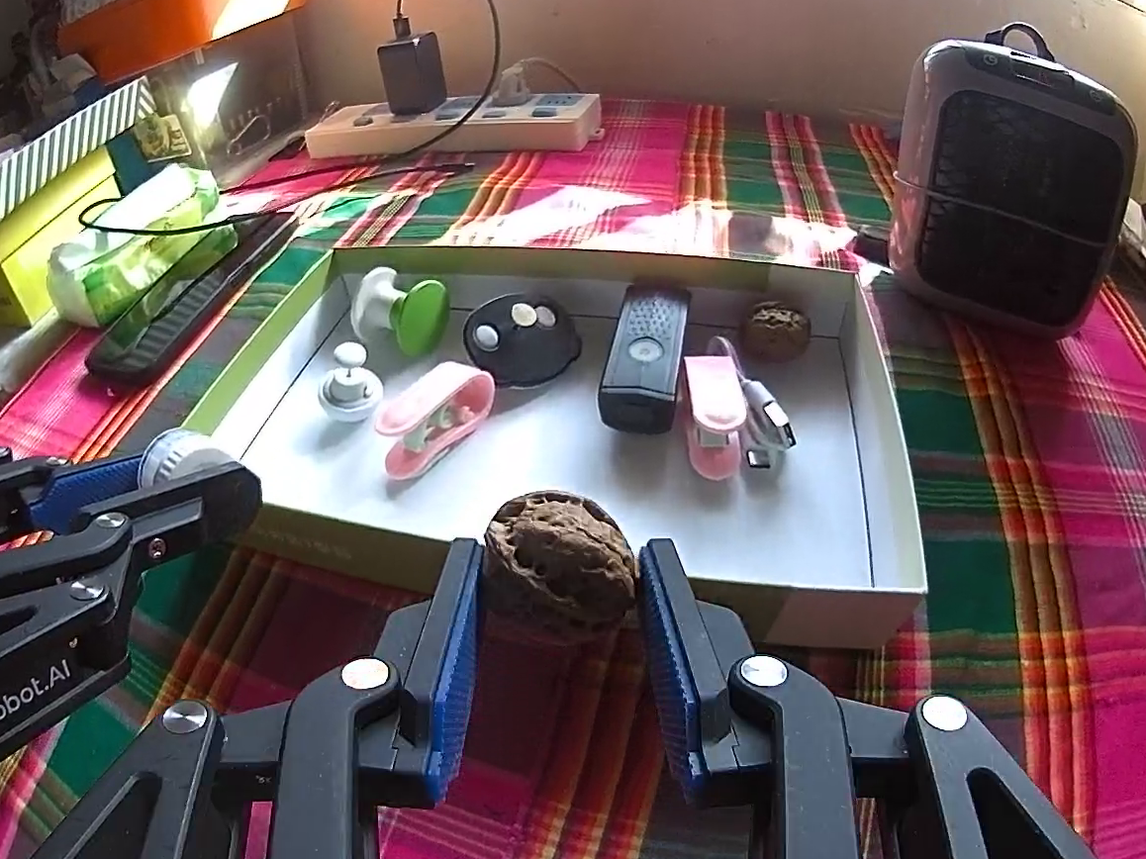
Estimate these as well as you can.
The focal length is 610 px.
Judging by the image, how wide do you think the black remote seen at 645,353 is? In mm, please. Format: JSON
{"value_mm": 25}
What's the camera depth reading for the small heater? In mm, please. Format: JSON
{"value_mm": 187}
